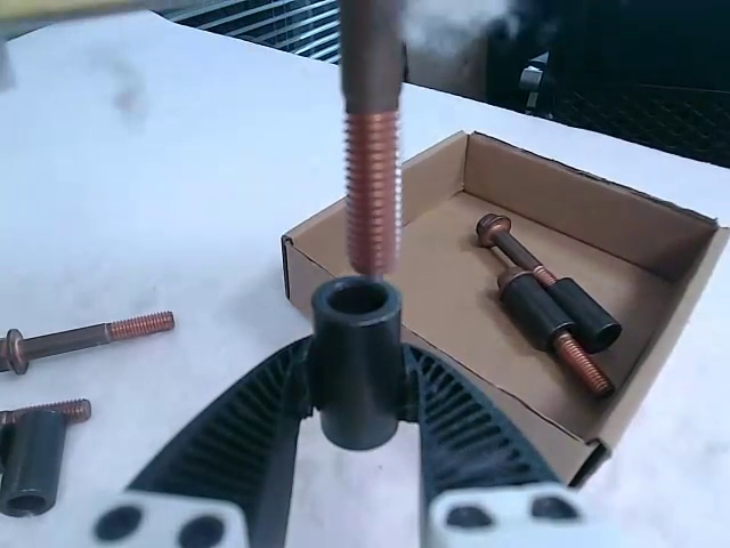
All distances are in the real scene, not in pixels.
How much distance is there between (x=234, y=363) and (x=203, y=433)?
0.144m

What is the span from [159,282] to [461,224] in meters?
0.177

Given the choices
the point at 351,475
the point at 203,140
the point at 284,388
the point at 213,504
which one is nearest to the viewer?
the point at 213,504

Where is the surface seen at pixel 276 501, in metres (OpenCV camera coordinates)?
(-0.017, 0.040, 0.092)

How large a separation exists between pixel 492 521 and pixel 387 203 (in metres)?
0.055

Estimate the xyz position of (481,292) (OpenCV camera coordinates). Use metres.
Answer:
(0.058, 0.010, 0.275)

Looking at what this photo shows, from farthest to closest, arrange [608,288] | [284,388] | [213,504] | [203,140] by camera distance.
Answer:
[203,140]
[608,288]
[284,388]
[213,504]

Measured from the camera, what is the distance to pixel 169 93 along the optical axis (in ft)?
1.487

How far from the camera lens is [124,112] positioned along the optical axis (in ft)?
1.378

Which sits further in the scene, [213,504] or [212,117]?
[212,117]

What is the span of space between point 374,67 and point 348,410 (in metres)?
0.074

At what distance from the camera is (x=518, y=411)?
17.8 centimetres

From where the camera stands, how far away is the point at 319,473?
19.9 centimetres

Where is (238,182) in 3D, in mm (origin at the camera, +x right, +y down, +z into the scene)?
(-91, -63, 349)

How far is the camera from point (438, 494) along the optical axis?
0.261ft

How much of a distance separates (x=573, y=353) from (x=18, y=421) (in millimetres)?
227

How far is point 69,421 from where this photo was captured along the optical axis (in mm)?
209

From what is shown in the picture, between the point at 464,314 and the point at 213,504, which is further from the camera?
the point at 464,314

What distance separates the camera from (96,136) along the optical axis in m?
0.389

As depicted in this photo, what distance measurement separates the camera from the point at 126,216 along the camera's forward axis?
1.035 feet

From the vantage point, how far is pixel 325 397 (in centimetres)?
12.2

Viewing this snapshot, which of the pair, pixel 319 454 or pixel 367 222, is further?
pixel 319 454

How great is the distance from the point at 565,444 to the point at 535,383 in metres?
0.060
